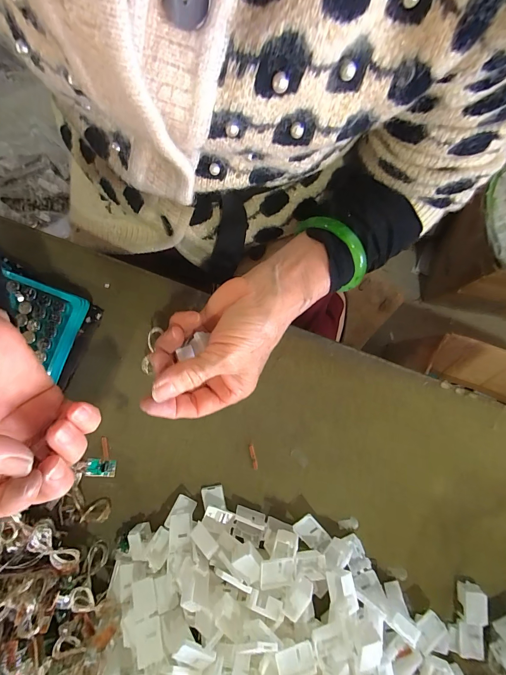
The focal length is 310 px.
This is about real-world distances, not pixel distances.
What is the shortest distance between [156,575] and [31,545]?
101 millimetres

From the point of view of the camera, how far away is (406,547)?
27.5cm

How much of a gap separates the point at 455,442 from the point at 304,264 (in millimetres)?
210

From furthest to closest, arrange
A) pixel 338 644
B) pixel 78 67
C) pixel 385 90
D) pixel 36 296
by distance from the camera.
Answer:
pixel 36 296 → pixel 338 644 → pixel 385 90 → pixel 78 67

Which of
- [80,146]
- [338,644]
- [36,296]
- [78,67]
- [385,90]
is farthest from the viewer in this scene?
[80,146]

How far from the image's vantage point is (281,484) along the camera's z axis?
0.284 meters

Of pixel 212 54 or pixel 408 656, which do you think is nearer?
pixel 212 54

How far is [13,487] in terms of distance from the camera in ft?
0.559

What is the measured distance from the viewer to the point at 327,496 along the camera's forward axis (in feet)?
0.920

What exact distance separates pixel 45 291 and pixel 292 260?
22.0 cm

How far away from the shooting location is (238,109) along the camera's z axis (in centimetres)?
16.6

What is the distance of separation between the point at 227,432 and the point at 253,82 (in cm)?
25.4

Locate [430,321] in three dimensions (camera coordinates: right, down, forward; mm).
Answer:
(557, -50, 974)

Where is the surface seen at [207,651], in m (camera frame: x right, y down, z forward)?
(-0.032, 0.222, 0.219)

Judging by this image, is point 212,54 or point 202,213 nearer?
point 212,54

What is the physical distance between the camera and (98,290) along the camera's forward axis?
0.997ft

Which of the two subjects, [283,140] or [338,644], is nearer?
[283,140]

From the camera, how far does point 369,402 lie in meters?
0.285

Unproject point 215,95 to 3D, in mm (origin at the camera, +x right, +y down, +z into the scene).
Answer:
(-20, -126, 162)

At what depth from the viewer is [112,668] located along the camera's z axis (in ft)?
0.802

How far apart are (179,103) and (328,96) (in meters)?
0.081

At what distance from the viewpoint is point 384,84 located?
0.553 feet

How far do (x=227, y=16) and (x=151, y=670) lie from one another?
1.395 feet
